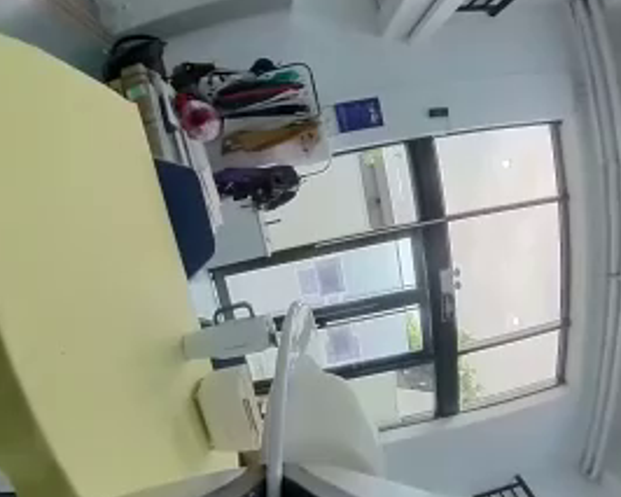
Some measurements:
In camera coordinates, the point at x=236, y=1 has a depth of 300.9 cm.
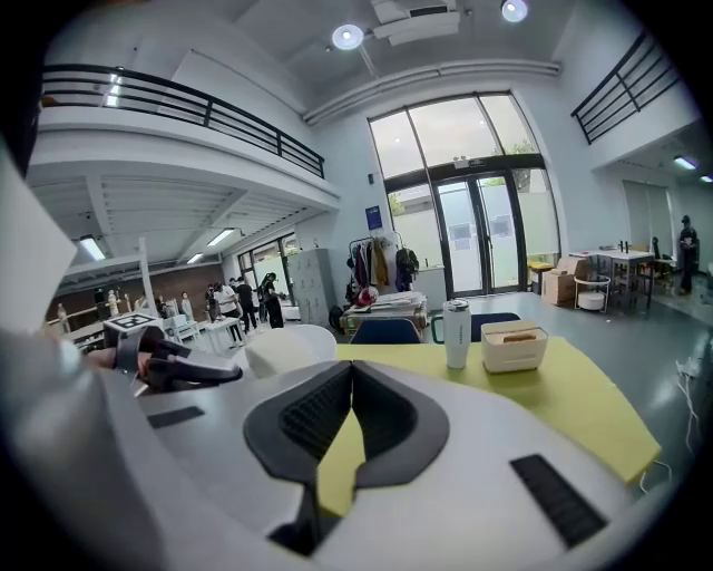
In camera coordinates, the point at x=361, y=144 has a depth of 318.4 cm.
